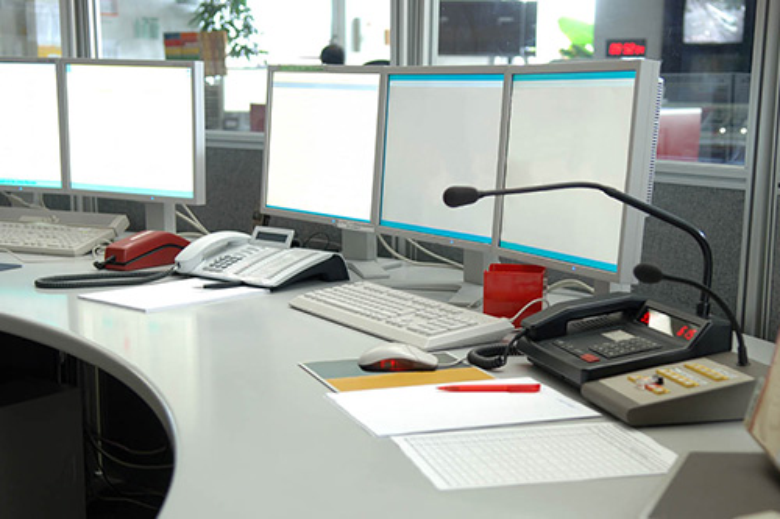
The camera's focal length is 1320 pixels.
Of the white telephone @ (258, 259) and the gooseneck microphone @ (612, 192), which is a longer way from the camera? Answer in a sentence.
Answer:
In this photo, of the white telephone @ (258, 259) and the gooseneck microphone @ (612, 192), the more distant one is the white telephone.
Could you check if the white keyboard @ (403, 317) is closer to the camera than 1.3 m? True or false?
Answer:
False
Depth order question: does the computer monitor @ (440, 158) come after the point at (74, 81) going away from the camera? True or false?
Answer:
False
